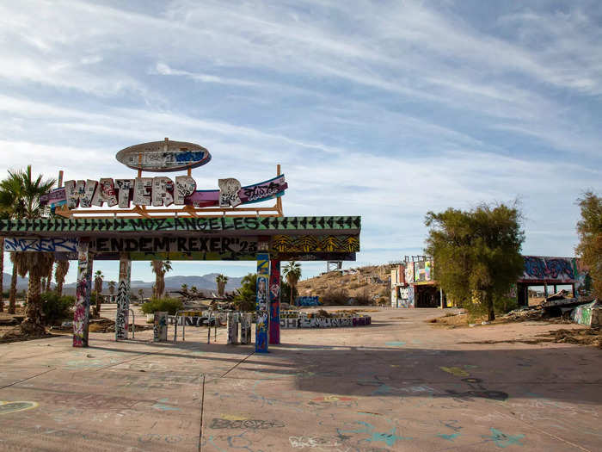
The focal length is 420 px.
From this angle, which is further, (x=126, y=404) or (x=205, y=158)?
(x=205, y=158)

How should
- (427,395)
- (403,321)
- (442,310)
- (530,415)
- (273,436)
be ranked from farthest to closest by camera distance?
(442,310) > (403,321) > (427,395) > (530,415) > (273,436)

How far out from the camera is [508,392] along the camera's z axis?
8.95 metres

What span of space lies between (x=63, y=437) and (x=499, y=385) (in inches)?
342

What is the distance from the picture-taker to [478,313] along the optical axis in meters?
25.0

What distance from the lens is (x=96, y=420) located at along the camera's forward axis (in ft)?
21.4

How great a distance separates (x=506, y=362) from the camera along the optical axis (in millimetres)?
12148

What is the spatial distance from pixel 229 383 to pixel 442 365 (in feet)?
20.5

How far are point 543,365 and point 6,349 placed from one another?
16702mm

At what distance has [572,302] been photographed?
25.2 m

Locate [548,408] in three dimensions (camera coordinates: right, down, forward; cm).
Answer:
(451, 333, 767)

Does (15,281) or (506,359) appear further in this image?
(15,281)

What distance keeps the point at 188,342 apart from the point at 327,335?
7604mm

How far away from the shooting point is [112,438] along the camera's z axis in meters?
5.74

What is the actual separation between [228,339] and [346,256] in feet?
19.5

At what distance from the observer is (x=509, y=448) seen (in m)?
5.68

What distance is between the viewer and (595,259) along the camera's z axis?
1633 cm

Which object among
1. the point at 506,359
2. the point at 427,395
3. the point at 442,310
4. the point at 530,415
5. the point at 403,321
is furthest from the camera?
the point at 442,310

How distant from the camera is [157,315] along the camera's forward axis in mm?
17156

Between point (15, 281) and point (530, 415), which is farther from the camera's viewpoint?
point (15, 281)

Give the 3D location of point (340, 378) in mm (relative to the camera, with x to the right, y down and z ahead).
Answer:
(983, 3742, 10328)

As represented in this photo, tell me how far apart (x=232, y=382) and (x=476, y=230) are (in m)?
20.5

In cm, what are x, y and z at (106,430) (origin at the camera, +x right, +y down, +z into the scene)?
(-280, 294, 604)
